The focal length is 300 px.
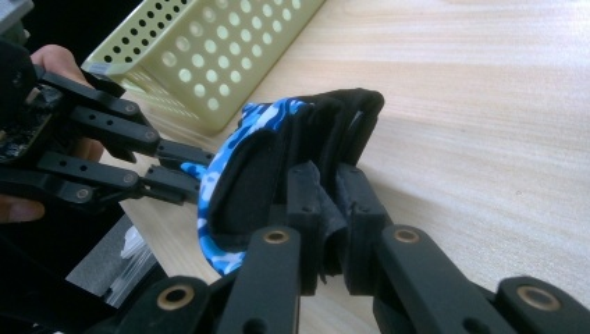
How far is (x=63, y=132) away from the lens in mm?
173

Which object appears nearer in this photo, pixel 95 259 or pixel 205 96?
pixel 205 96

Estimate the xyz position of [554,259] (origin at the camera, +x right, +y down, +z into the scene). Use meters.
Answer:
(0.086, 0.030, 0.099)

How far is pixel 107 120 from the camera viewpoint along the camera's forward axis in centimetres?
17.5

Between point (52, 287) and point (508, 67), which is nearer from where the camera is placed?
point (508, 67)

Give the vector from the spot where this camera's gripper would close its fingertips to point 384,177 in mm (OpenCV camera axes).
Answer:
(36, -4, 37)

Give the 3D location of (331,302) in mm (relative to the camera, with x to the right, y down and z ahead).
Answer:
(16, 58, 129)

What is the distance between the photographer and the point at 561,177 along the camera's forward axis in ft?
0.364

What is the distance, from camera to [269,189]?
12.0 cm

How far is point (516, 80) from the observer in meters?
0.142

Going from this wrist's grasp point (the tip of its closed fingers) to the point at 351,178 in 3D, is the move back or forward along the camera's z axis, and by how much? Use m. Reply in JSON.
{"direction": "back", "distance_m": 0.018}

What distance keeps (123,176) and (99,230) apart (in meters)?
1.444

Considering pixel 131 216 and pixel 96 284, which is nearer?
pixel 131 216

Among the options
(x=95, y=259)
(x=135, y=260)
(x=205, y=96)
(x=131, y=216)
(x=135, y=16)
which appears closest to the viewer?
(x=205, y=96)

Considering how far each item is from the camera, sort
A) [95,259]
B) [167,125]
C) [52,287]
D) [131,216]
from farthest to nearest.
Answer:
[95,259], [52,287], [167,125], [131,216]

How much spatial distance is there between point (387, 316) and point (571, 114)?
0.390 ft

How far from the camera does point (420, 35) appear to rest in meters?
0.194

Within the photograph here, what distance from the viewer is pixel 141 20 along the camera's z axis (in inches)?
14.31

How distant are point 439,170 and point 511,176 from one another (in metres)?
0.027

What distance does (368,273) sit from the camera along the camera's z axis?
0.254 ft

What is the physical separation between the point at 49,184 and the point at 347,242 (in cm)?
15.4

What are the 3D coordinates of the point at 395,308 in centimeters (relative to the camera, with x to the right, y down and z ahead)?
(2.2, 3.1, 6.6)

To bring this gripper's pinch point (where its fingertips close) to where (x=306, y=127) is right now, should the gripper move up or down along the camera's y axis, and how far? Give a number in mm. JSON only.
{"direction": "up", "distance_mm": 23}

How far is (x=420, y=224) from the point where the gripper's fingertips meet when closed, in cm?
5.0

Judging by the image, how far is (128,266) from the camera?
4.433ft

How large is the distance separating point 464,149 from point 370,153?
4.4cm

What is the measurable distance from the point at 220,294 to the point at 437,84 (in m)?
0.157
